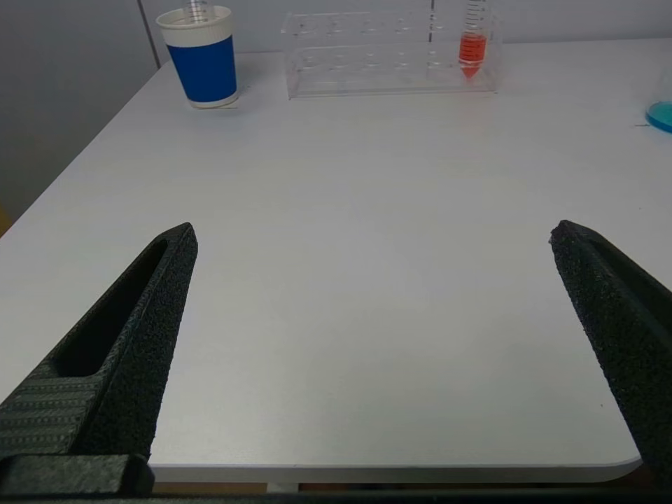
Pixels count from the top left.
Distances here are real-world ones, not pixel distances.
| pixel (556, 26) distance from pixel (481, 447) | 640 mm |
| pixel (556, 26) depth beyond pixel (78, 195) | 230 mm |
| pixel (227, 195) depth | 388 mm |
